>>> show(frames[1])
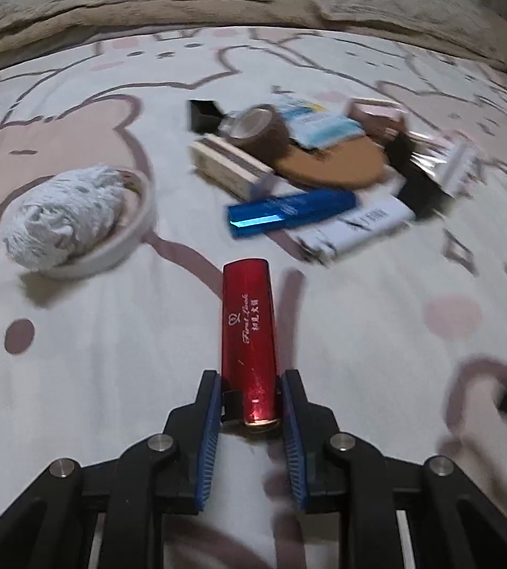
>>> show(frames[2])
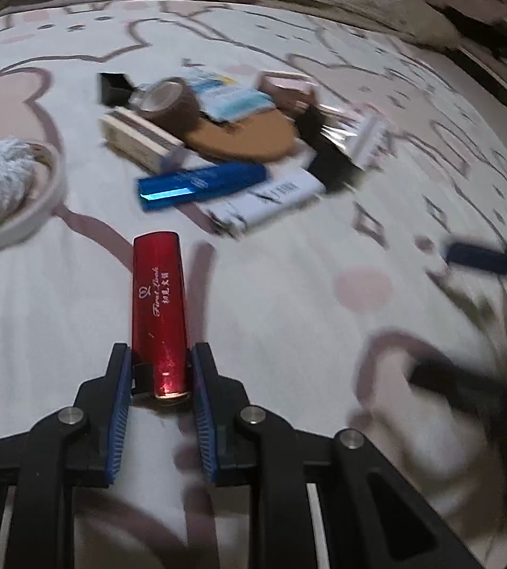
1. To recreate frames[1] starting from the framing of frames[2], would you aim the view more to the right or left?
left
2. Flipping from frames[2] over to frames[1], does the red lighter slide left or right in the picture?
right
